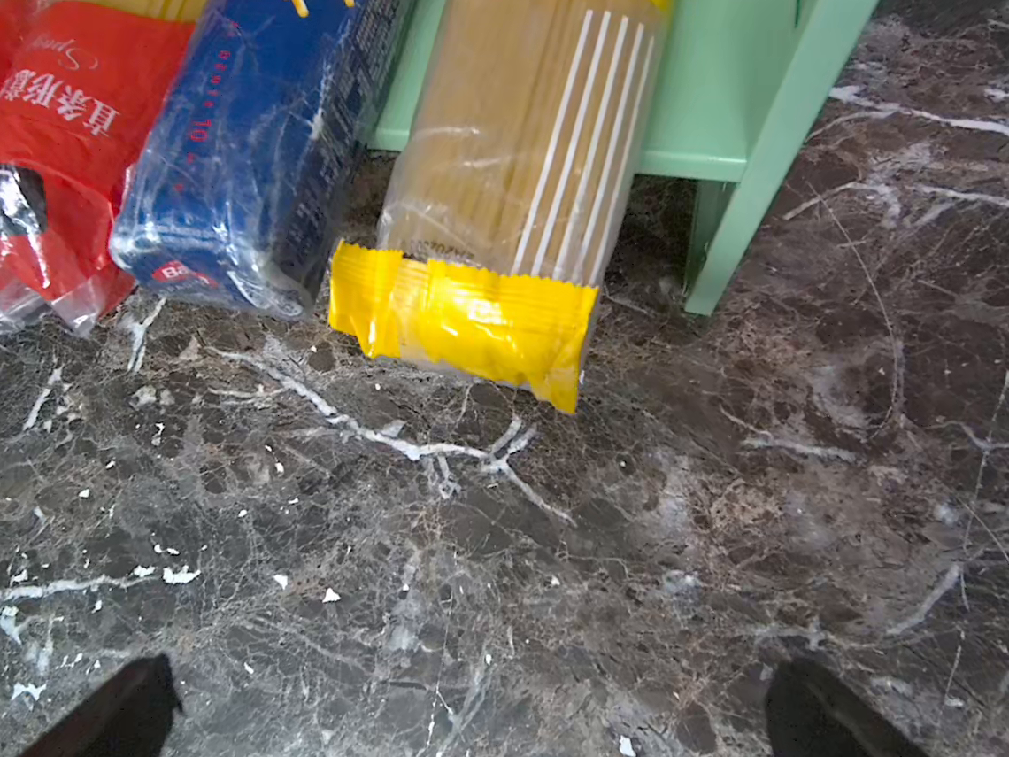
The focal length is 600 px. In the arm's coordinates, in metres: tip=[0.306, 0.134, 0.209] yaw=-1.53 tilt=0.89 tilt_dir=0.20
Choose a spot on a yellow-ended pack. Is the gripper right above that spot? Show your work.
Yellow-ended pack: at (471, 294)
Where the gripper would land: (544, 644)
Error right in the picture ≈ -0.004 m
Error up in the picture ≈ 0.085 m
Picture right, in the arm's axes = (cos(yaw), sin(yaw)) = (cos(-1.53), sin(-1.53)) = (0.041, -0.999)
Picture up, in the arm's axes = (-sin(yaw), cos(yaw)) = (0.999, 0.041)
Move = error right * picture right + error up * picture up = -0.004 * (0.041, -0.999) + 0.085 * (0.999, 0.041) = (0.085, 0.007) m
Target = tip + move = (0.306, 0.134) + (0.085, 0.007) = (0.391, 0.141) m
Distance to move = sqrt(0.085^2 + 0.007^2) = 0.085 m
Lined up (within 0.02 m)? 0.085 >= 0.02, so no
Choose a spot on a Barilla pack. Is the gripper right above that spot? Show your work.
Barilla pack: at (253, 150)
Where the gripper would land: (544, 644)
Error right in the picture ≈ -0.066 m
Error up in the picture ≈ 0.130 m
Picture right, in the arm's axes = (cos(yaw), sin(yaw)) = (cos(-1.53), sin(-1.53)) = (0.041, -0.999)
Picture up, in the arm's axes = (-sin(yaw), cos(yaw)) = (0.999, 0.041)
Move = error right * picture right + error up * picture up = -0.066 * (0.041, -0.999) + 0.130 * (0.999, 0.041) = (0.127, 0.071) m
Target = tip + move = (0.306, 0.134) + (0.127, 0.071) = (0.433, 0.205) m
Distance to move = sqrt(0.127^2 + 0.071^2) = 0.145 m
Lined up (within 0.02 m)? 0.145 >= 0.02, so no
